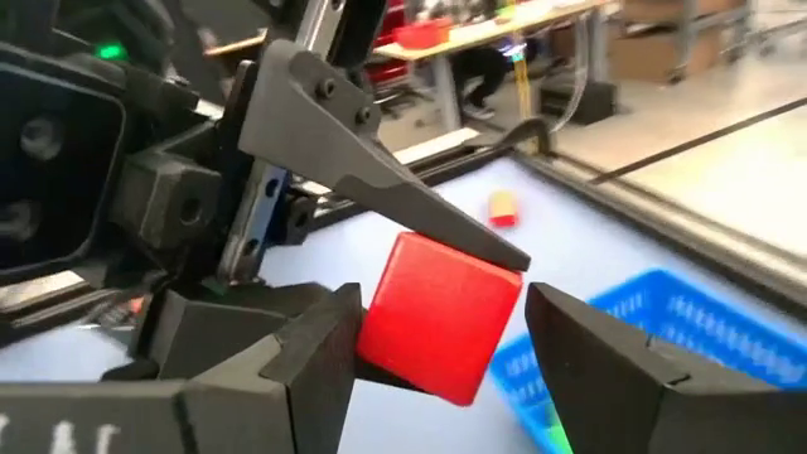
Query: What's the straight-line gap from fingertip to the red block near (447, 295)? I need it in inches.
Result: 0.5
